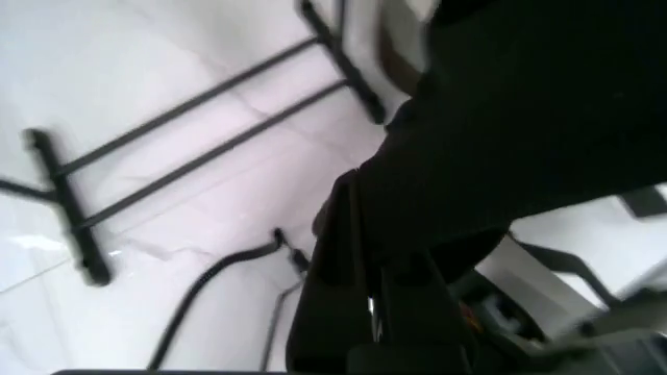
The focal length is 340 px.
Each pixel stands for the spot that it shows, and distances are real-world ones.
straight-line distance the point at (75, 243) to the point at (517, 277): 83cm
sensor-to-point at (64, 278) distance: 71cm
depth at the point at (195, 125): 81cm
estimated depth of the point at (247, 65): 85cm
viewer distance to the point at (517, 277): 49cm
the point at (41, 118) depth: 81cm
the point at (195, 125) → the point at (64, 278) length: 43cm
